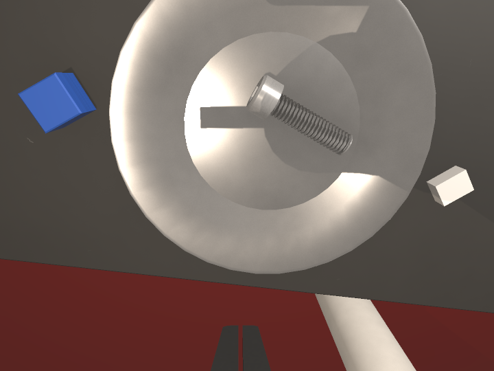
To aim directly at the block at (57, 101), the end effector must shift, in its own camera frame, up.
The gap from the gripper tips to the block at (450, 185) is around 30 cm.
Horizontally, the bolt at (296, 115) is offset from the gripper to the right.
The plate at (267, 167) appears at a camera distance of 31 cm.
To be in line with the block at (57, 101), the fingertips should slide 13 cm left.
